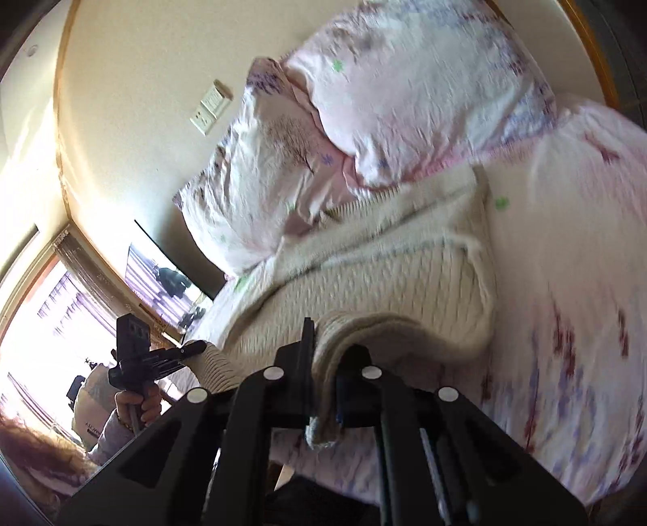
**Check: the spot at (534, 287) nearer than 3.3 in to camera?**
nope

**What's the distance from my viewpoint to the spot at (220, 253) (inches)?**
27.8

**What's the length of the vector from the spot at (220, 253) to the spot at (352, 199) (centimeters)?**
42.8

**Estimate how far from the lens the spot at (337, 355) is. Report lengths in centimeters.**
9.3

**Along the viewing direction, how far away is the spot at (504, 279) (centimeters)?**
16.8

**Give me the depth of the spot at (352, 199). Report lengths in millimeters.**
521

